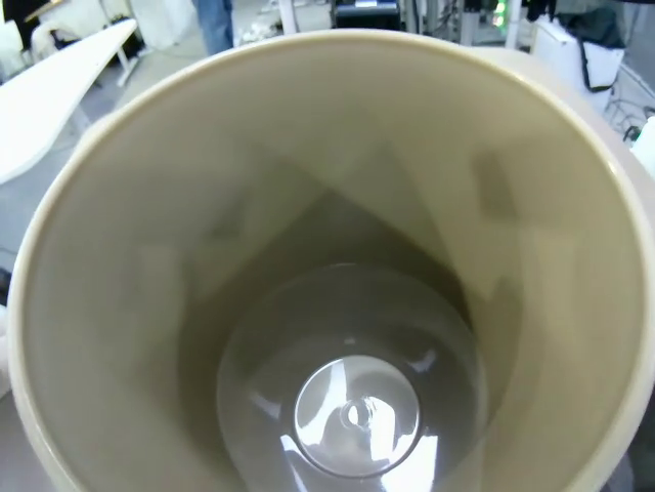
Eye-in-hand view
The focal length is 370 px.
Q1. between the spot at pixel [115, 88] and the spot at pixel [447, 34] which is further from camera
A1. The spot at pixel [115, 88].

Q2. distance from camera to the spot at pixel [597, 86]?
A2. 1.54m from the camera.

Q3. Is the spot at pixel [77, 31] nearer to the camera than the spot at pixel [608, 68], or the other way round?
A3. Going with the spot at pixel [608, 68].

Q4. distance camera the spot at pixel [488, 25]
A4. Around 2.28m.

